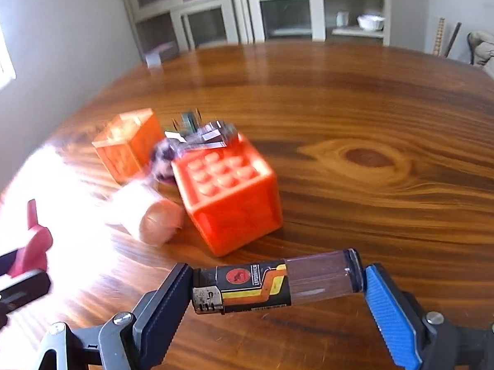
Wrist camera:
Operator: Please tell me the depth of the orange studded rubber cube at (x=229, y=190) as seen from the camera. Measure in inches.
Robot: 5.6
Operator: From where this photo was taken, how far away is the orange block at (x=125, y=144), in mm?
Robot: 202
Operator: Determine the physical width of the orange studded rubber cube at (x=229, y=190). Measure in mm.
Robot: 53
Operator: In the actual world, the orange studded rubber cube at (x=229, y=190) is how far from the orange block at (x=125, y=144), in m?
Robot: 0.134
